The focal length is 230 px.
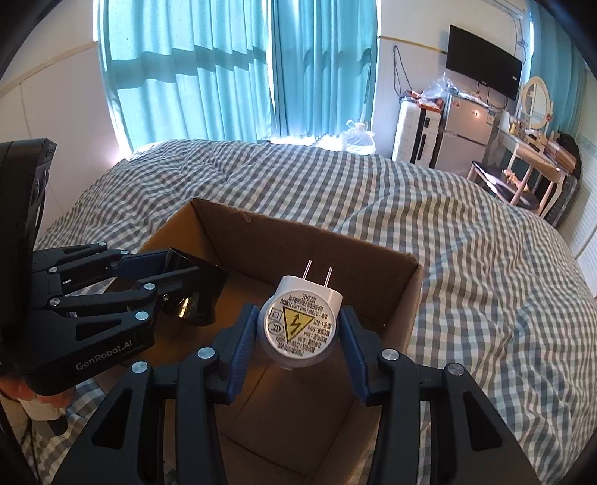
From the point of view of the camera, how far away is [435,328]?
0.209 m

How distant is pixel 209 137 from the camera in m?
1.236

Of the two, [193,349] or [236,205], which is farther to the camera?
[236,205]

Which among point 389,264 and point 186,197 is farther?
point 186,197

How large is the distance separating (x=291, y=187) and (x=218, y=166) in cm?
20.4

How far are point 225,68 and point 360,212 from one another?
4.797ft

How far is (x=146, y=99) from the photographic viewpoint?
0.721 meters

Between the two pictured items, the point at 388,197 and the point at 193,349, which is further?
the point at 388,197

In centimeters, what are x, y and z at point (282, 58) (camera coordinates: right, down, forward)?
(-14.5, -173.8, 154.3)

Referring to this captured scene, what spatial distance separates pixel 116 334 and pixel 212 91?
1.487m

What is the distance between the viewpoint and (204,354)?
2.81 inches

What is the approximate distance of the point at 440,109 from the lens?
1.201m

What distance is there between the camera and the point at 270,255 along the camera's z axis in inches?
8.46

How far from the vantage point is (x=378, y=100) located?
1.600 m

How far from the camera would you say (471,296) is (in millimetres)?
228

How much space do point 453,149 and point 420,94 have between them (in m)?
0.557

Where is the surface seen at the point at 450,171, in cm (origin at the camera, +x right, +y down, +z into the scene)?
(120.4, -62.5, 145.7)
